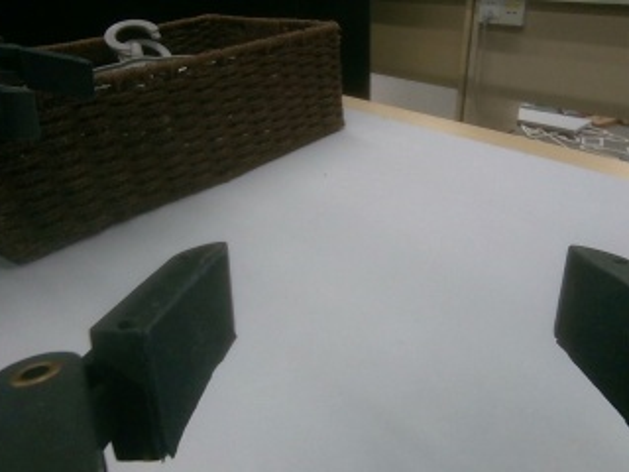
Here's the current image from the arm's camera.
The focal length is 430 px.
Q1. Is the point at (458,240) further away from the camera than the point at (215,337)? Write 1 for yes and 0 for no.
A1. 1

Q2. Is the point at (352,59) nearer the camera than the hook at (132,38) is? Write 1 for yes and 0 for no.
A2. 0

Q3. Please report the distance between the lens and the point at (63,177).
A3. 35.2 cm.

